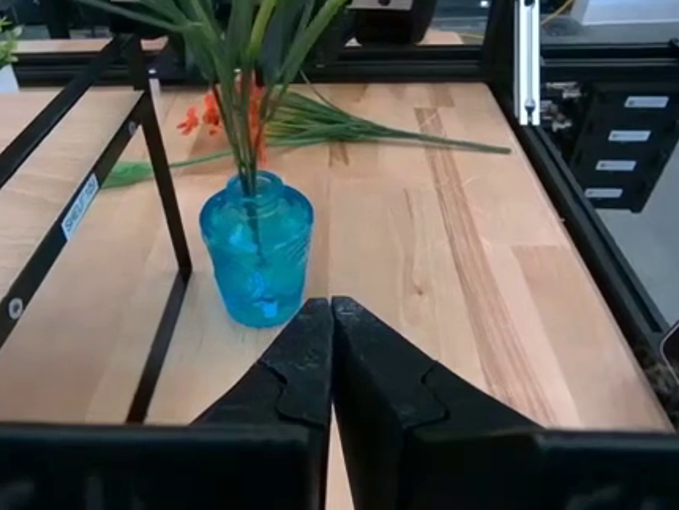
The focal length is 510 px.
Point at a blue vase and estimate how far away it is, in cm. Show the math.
Position in the image: (256, 226)
Opposite edges: (213, 264), (309, 235)
Span in pixels = sqrt((309 - 213)^2 + (264 - 235)^2) = 100 px
Real span: about 6.3 cm
Distance = focal length * real span / span in pixels = 510 * 6.3 / 100 = 32.1 cm
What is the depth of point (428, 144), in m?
0.524
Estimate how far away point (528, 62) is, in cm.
54.8
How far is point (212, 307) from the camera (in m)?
0.368
